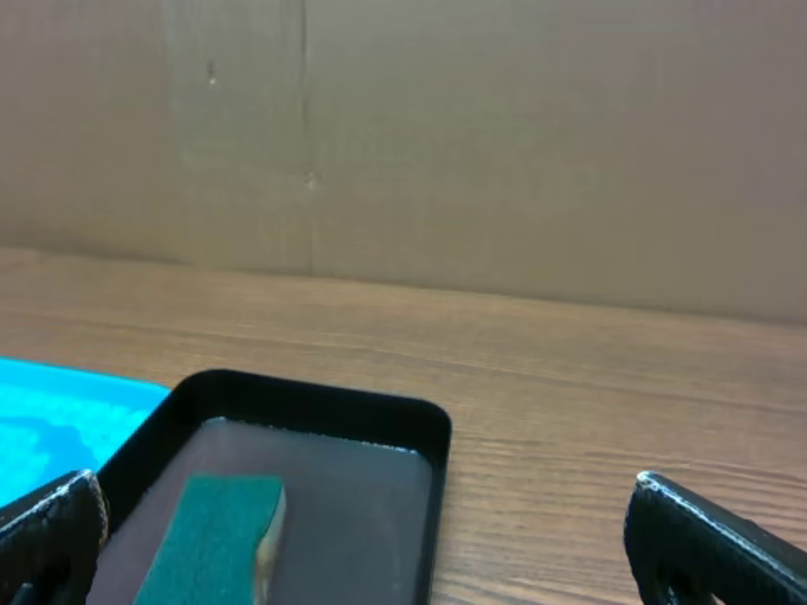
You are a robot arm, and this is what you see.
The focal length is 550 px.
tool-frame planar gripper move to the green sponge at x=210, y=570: left by 71 mm and down by 148 mm
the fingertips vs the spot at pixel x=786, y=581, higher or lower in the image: higher
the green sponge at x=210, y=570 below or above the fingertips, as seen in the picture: below
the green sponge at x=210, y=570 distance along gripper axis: 105 mm
